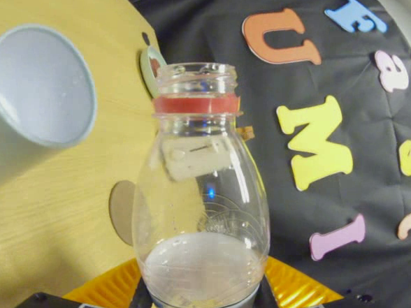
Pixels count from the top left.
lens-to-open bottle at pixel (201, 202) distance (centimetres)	8
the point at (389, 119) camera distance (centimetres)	82
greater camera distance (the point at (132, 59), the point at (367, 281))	point at (367, 281)
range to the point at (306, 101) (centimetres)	82
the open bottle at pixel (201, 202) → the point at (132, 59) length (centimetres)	54
